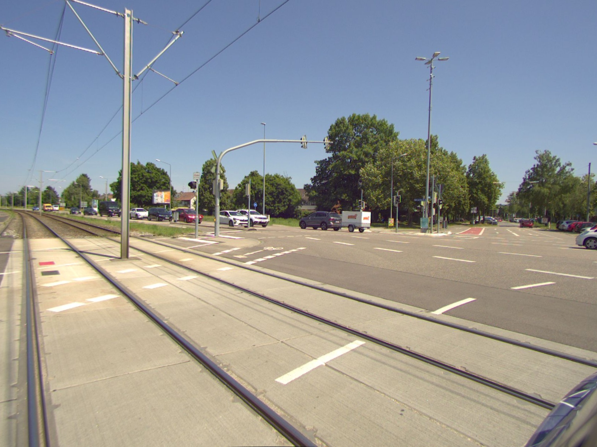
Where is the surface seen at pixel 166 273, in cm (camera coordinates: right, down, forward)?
(-314, 116, 863)

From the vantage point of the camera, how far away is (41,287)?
21.9 feet

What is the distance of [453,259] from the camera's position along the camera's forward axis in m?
11.9

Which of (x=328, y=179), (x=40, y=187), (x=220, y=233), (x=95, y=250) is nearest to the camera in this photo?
(x=95, y=250)

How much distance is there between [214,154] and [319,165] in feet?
189

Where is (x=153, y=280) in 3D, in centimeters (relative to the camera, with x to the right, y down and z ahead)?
(-311, 118, 778)

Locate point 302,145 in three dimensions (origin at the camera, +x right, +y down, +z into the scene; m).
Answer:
(0.28, -5.19, 25.46)

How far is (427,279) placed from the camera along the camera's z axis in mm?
8624

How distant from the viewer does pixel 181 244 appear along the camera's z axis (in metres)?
15.9

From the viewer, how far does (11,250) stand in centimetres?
1210

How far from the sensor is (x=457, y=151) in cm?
7687

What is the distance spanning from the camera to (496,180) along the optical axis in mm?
78050

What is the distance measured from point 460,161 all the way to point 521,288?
250ft

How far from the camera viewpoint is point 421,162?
49688 mm

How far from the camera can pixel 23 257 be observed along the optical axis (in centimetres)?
1062

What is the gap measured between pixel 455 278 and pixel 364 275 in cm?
202

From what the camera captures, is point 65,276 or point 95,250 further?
point 95,250

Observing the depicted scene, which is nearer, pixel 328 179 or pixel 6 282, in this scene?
pixel 6 282

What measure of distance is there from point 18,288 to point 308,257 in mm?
7626

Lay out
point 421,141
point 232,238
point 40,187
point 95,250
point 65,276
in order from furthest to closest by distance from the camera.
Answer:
point 40,187
point 421,141
point 232,238
point 95,250
point 65,276

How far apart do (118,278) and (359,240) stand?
1314 cm

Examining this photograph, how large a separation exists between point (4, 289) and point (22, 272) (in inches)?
79.4

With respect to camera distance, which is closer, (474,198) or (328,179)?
(328,179)
